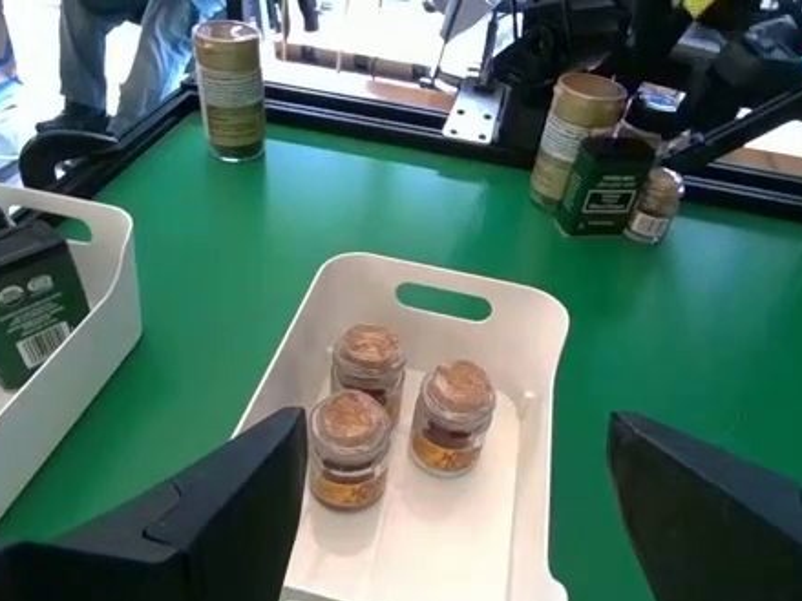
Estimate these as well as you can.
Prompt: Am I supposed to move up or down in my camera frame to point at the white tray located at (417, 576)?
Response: Down.

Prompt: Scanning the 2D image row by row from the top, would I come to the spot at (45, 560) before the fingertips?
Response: No.

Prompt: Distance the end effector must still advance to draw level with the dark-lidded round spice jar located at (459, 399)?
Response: 6.7 in.

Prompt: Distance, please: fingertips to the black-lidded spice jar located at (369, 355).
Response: 8.0 in.

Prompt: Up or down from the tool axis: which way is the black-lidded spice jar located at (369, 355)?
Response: Down.

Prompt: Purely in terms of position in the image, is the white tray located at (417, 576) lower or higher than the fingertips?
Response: Lower.

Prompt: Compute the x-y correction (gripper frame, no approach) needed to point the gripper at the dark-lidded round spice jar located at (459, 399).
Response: 1.0 in right, 3.0 in down.

